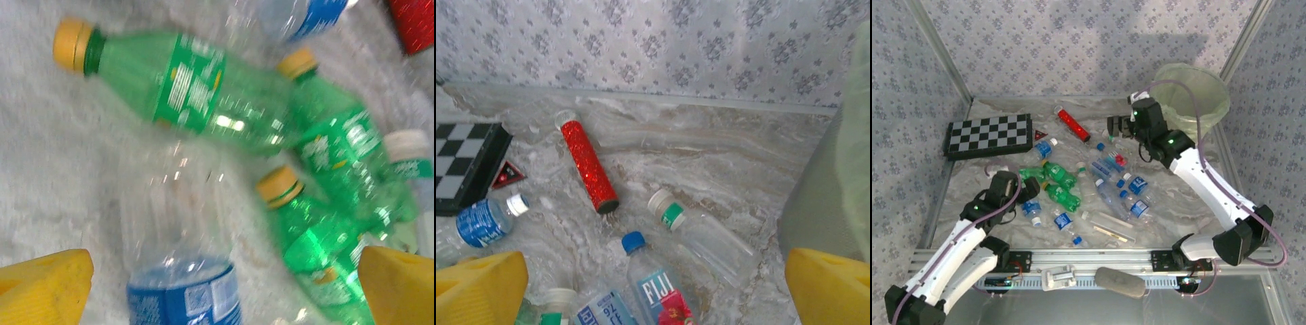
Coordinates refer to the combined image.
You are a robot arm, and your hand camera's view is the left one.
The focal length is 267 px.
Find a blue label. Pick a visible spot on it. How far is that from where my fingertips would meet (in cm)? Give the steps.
Where the fingertips would meet: at (224, 263), depth ≈ 9.3 cm
Blue label: at (183, 298), depth ≈ 12.6 cm
Forward = object depth - fingertip depth = 12.6 - 9.3 = 3.3 cm
Right of the fingertips ≈ -1.9 cm
Down from the fingertips ≈ 3.0 cm
Distance = sqrt(forward^2 + right^2 + down^2) = sqrt(3.3^2 + (-1.9)^2 + 3.0^2) = 4.8 cm
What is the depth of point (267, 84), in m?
0.176
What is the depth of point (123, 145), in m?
0.188
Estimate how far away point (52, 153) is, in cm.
17.1
